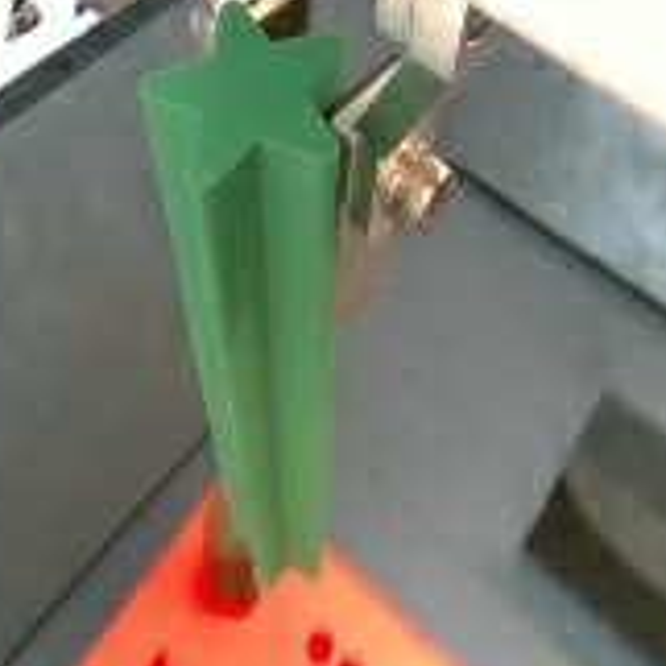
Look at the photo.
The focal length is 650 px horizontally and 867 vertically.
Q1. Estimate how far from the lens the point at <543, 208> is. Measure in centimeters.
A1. I'd say 61.4 centimeters.

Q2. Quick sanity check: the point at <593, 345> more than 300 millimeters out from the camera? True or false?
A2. true

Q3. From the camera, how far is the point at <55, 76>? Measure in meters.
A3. Somewhere near 0.416 meters.

